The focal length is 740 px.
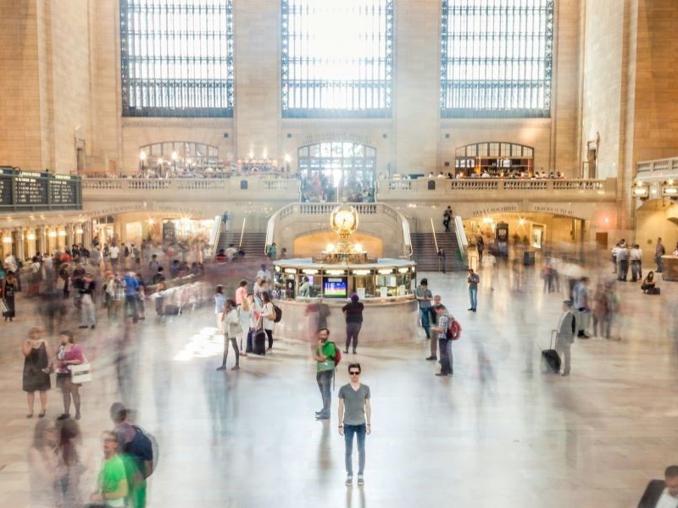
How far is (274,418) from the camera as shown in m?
10.8

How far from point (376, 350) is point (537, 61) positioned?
37716 millimetres

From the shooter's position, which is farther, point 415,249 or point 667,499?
point 415,249

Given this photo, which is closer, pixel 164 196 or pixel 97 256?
pixel 97 256

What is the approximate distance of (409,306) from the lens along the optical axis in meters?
17.0

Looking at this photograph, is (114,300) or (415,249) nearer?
(114,300)

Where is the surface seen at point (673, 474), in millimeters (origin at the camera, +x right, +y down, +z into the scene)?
(2557, 1688, 5651)

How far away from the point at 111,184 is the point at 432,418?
32.1 metres

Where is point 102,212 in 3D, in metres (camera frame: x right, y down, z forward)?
(-12.46, -2.21, 39.36)

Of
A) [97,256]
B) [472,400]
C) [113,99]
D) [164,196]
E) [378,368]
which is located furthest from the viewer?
[113,99]

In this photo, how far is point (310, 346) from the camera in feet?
52.1

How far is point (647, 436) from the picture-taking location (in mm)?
9930

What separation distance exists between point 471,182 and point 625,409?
92.3 ft

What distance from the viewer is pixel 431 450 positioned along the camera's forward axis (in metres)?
9.40

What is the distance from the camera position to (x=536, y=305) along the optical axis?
22199mm

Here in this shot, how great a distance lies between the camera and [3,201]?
29372 mm

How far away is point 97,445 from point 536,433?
580 cm

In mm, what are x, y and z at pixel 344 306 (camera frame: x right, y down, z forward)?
(114, 1090, 15273)

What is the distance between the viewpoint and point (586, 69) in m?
45.2

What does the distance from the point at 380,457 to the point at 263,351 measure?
6219 millimetres

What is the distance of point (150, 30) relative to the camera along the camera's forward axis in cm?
4808

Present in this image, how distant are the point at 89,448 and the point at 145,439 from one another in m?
3.09

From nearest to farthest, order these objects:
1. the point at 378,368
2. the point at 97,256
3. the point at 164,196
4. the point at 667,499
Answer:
the point at 667,499 → the point at 378,368 → the point at 97,256 → the point at 164,196
